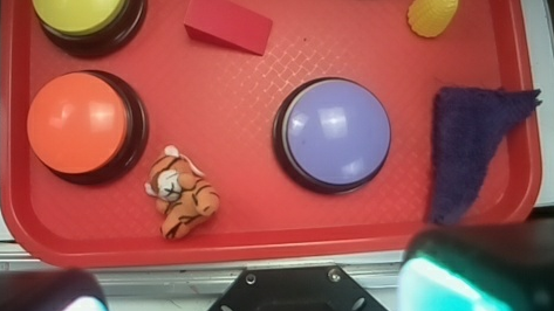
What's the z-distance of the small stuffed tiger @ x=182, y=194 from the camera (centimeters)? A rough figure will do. about 27 cm
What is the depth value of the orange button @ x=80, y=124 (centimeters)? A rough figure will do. about 26 cm
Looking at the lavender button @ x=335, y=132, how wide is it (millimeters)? about 76 mm
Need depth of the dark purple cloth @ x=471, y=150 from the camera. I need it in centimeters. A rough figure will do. about 29 cm
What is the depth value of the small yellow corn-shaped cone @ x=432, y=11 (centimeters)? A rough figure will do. about 28 cm
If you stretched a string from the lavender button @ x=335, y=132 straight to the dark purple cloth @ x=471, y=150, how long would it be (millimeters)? about 110 mm
